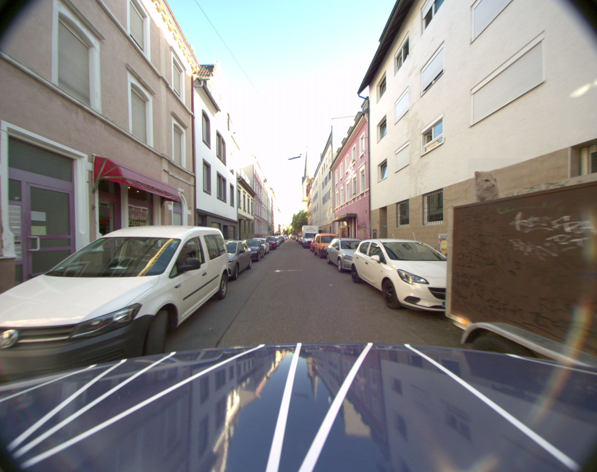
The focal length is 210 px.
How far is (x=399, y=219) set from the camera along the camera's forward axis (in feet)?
39.8

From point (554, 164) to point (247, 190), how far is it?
1066 inches

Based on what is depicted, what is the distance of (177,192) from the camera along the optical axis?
35.3ft

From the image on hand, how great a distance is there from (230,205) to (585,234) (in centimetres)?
2082

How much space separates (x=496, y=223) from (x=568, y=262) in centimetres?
66

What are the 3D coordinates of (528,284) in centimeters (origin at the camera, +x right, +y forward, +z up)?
(204, 186, -41)

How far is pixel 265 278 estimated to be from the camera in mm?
8499

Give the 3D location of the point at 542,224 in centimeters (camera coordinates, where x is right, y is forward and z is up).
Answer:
(208, 180, 12)

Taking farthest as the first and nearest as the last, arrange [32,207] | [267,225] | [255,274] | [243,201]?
[267,225]
[243,201]
[255,274]
[32,207]

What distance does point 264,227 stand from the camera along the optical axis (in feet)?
150

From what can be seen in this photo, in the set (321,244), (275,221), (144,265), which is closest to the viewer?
(144,265)

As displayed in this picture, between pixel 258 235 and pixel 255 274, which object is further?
pixel 258 235

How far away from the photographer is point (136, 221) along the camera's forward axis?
8.23m

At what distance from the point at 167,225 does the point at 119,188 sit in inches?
110

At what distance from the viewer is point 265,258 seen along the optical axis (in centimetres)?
1673

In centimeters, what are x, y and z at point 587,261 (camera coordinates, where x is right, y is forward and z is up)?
(211, 154, -17)

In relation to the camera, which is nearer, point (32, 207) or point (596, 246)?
point (596, 246)

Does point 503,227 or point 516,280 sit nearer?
point 516,280

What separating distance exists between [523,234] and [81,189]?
357 inches

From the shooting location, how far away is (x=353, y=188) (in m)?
20.3

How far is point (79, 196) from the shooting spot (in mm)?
5784

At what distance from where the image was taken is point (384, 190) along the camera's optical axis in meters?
13.6

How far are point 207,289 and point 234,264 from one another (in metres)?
3.30
